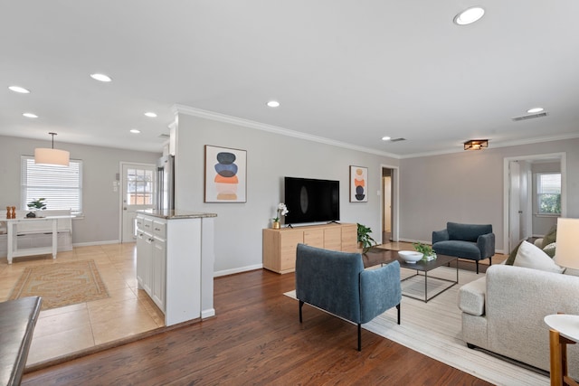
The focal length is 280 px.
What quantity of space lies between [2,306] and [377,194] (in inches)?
274

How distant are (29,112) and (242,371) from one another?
474 centimetres

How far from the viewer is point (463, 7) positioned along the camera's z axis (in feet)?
5.77

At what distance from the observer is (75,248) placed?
6297mm

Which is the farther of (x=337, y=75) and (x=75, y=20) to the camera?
(x=337, y=75)

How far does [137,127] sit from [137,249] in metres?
2.46

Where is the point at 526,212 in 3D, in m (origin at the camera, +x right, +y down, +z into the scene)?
(6.01, 0.50, 7.01)

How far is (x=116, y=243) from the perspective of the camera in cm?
690

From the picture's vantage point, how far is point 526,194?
22.4 ft

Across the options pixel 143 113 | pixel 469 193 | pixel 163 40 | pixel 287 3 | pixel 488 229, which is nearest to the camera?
pixel 287 3

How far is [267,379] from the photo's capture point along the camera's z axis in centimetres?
187

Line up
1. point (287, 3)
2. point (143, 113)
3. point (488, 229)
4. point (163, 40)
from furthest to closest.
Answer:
1. point (488, 229)
2. point (143, 113)
3. point (163, 40)
4. point (287, 3)

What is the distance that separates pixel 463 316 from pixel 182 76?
3348 mm

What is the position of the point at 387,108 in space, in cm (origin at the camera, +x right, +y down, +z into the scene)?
(134, -115, 379)

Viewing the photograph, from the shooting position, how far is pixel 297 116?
13.6 feet

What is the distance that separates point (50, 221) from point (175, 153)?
352 centimetres

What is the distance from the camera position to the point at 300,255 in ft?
8.70

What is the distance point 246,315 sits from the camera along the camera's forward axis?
9.38ft

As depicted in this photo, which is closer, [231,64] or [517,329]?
[517,329]

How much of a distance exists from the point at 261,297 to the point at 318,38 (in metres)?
2.79

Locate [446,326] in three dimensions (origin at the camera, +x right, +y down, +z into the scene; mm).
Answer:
(1459, 1244, 2574)

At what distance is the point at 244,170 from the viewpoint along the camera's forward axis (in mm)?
4410

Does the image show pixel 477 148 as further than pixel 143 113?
Yes
